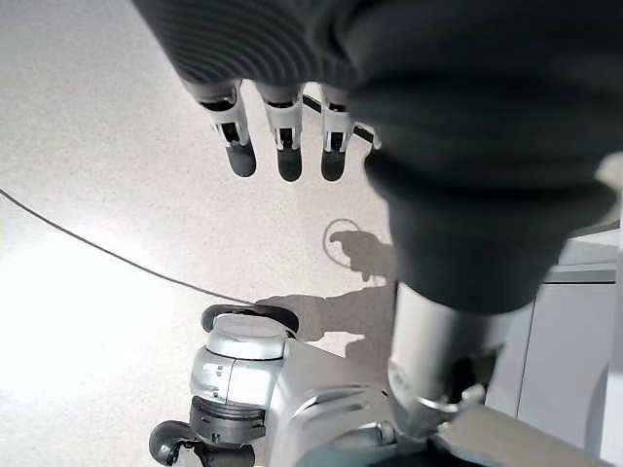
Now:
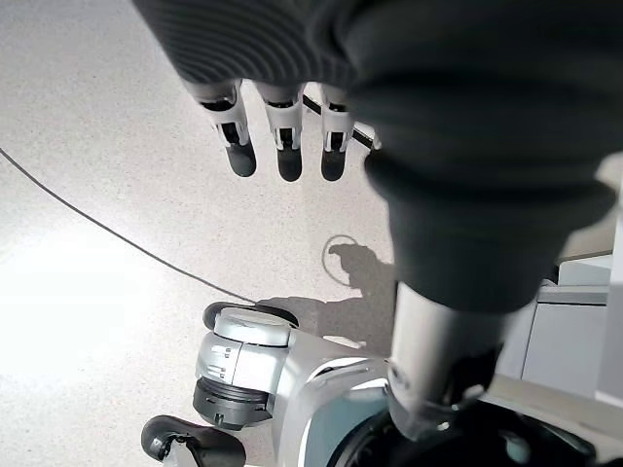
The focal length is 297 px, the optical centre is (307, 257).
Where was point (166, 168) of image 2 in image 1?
[151, 172]
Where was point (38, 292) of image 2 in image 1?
[31, 309]
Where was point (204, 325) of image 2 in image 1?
[203, 328]
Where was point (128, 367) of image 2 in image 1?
[129, 377]
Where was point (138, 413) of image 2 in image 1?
[143, 422]
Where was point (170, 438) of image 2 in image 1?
[178, 444]
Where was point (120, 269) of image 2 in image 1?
[112, 279]
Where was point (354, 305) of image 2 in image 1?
[355, 297]
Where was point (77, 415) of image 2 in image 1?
[82, 429]
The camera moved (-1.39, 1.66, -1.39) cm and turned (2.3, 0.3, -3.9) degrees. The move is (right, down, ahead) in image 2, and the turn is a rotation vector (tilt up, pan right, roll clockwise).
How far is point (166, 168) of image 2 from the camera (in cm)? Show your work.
Match in image 1: (151, 172)
Lens distortion: small
Corrected for the turn = (151, 172) rotated by (-2.3, -0.3, 3.9) degrees = (156, 174)
Shift in x = 156 − 166 = -10 px
Pixels from centre = 156 − 307 = -151 px
Depth = (focal length × move right − pixels from centre × move ahead) / shift = (297 × (-1.39) − (-151) × (-1.39)) / (-10) = (-412.83 − 209.89) / (-10) = -622.72 / (-10) = 62.3 cm
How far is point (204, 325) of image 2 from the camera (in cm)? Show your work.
Match in image 1: (203, 328)
Lens distortion: small
Corrected for the turn = (203, 328) rotated by (-2.3, -0.3, 3.9) degrees = (195, 333)
Shift in x = 195 − 204 = -9 px, too small to triangulate
Depth ≈ 58.7 cm
